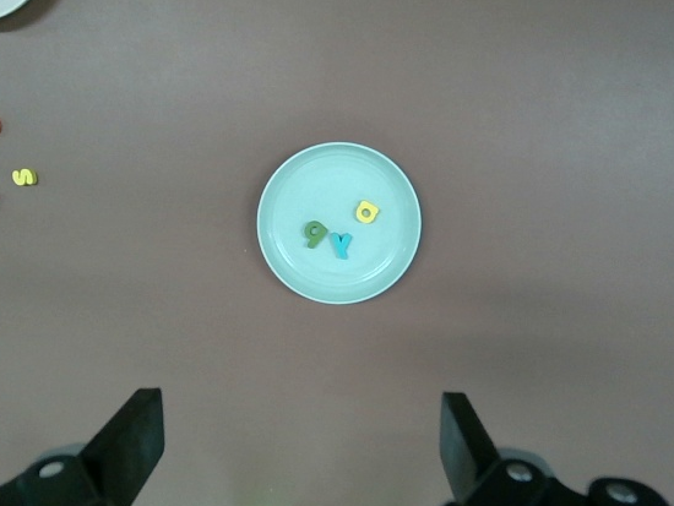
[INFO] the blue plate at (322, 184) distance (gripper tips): 436mm
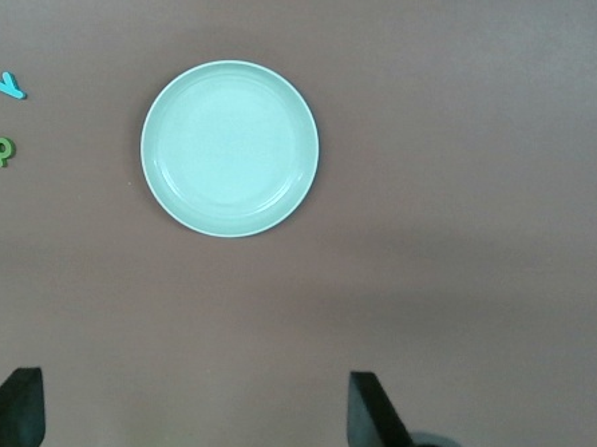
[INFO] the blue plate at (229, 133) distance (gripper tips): 449mm
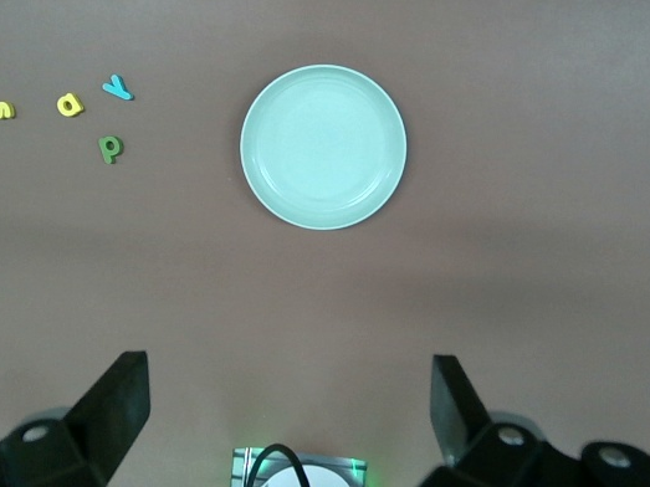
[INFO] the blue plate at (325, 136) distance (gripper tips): 445mm
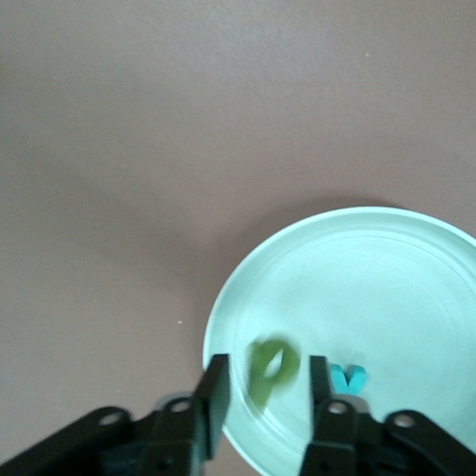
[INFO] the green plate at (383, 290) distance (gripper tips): 101mm
